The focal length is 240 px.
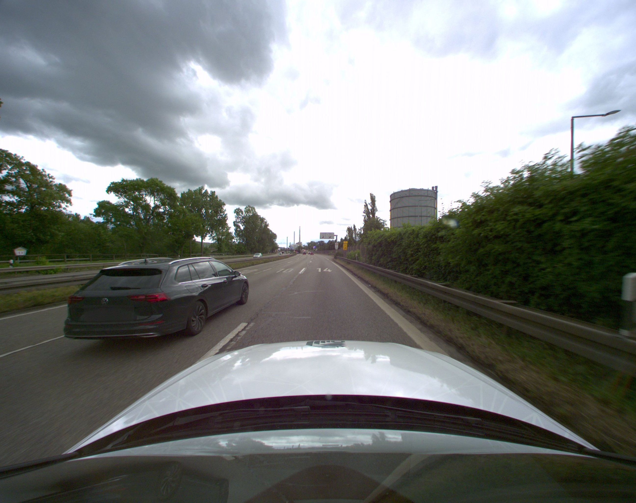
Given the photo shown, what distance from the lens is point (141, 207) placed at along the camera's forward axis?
3930 centimetres

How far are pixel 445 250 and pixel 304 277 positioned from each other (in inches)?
371

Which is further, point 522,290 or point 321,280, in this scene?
point 321,280

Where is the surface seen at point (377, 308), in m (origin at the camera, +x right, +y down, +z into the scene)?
(1.46, 1.52, 6.29)

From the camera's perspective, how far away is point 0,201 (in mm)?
22393

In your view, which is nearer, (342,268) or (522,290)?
(522,290)

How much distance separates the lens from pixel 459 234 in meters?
5.02

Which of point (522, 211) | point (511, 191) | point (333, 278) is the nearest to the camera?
point (522, 211)

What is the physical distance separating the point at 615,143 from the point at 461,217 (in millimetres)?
2390

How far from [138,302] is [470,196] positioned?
5.95 metres

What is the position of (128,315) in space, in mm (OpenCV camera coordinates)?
(-2473, 824, 3030)

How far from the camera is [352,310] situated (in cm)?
614

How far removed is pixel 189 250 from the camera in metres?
63.5

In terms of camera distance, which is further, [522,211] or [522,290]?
[522,290]

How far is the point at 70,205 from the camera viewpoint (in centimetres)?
2688

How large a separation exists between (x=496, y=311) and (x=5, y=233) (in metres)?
40.7

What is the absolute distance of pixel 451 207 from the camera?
650 centimetres

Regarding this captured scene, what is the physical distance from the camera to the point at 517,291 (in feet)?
14.0

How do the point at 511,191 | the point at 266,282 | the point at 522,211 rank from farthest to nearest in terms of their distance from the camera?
1. the point at 266,282
2. the point at 511,191
3. the point at 522,211

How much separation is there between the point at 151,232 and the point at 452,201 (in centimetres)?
5066

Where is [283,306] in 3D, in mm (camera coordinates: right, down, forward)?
(-1085, 1569, 6689)

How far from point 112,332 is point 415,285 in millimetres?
6406

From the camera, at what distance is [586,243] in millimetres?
2964
